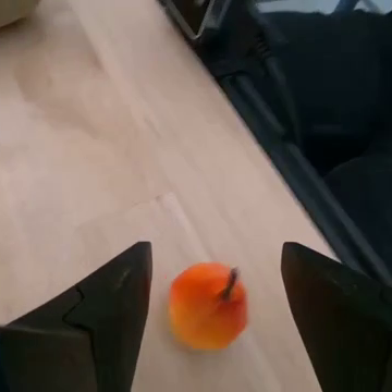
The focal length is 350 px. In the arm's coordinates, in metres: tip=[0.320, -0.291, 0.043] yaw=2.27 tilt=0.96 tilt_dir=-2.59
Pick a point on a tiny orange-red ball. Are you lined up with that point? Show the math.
Tiny orange-red ball: pixel (208, 307)
Spot straight below the gripper: (206, 280)
Error right in the picture ≈ 0.001 m
Error up in the picture ≈ -0.010 m
Picture right, in the arm's axes = (cos(yaw), sin(yaw)) = (cos(2.27), sin(2.27)) = (-0.644, 0.765)
Picture up, in the arm's axes = (-sin(yaw), cos(yaw)) = (-0.765, -0.644)
Move = error right × picture right + error up × picture up = 0.001 × (-0.644, 0.765) + (-0.010) × (-0.765, -0.644) = (0.007, 0.007) m
Target = tip + move = (0.320, -0.291) + (0.007, 0.007) = (0.327, -0.284) m
Distance to move = √(0.007² + 0.007²) = 0.010 m
Lined up (within 0.02 m)? 0.010 < 0.02, so yes
